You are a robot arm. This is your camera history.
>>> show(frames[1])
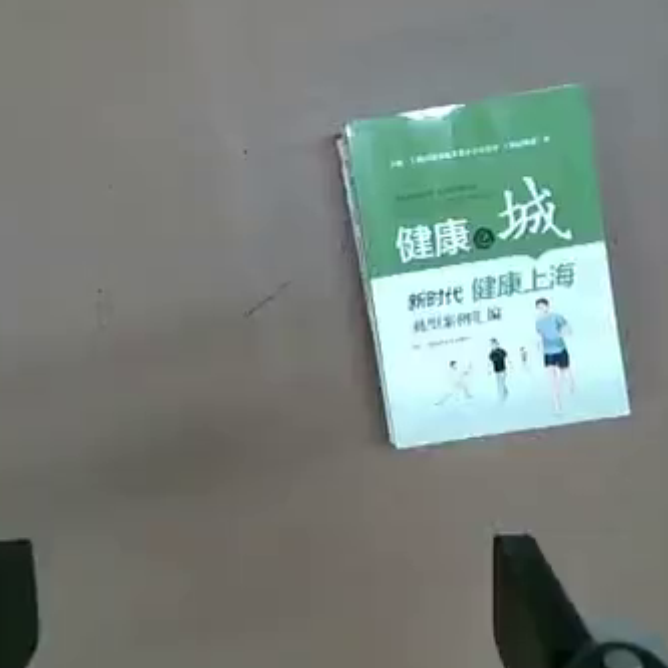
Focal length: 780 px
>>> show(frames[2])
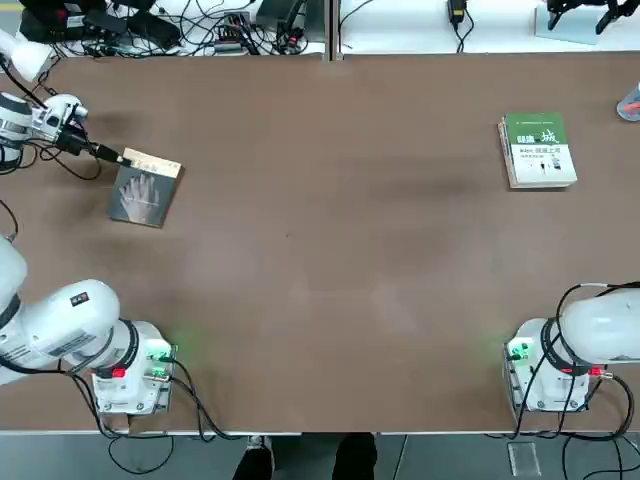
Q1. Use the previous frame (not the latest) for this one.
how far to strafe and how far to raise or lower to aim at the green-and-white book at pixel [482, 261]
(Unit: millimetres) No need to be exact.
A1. Right by 128mm / up by 12mm

